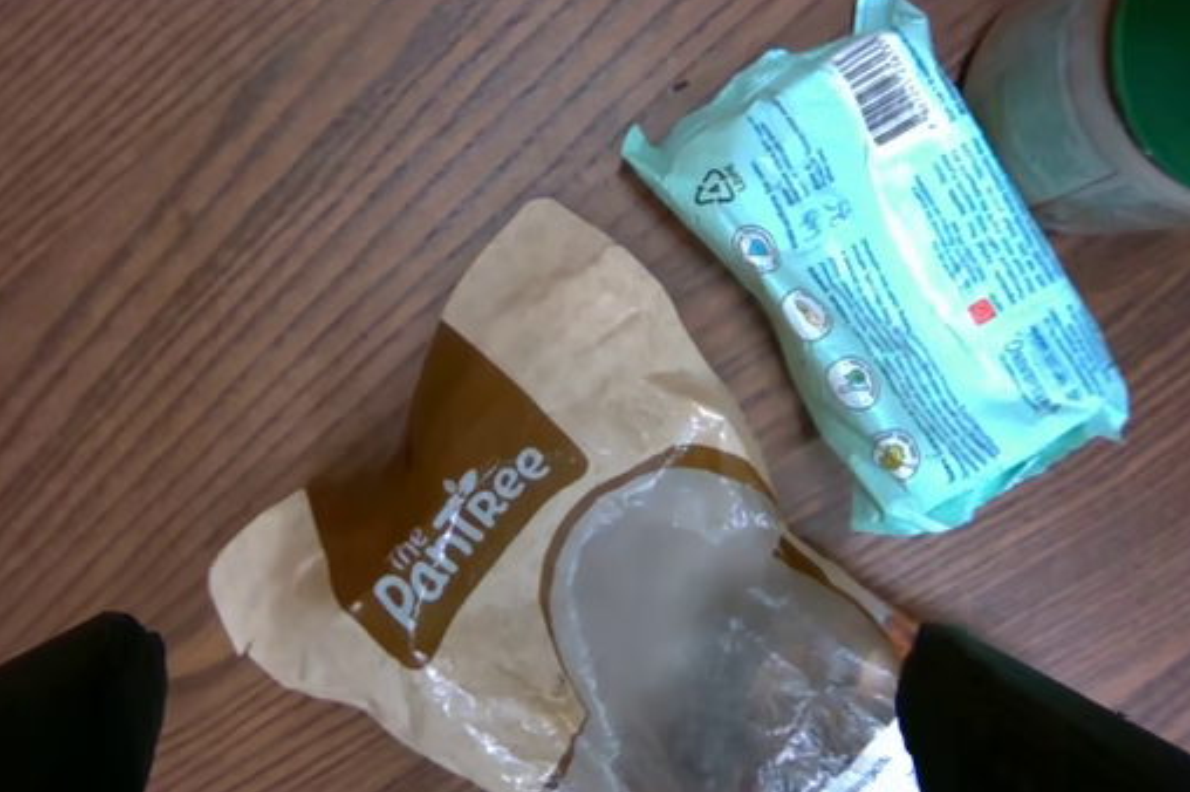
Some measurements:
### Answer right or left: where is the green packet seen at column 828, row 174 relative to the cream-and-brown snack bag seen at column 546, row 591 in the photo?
right

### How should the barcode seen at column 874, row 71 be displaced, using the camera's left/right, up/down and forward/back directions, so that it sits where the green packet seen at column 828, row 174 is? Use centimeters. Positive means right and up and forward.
-1.2, -2.5, -0.1

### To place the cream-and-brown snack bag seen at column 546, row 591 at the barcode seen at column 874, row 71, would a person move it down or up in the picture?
up

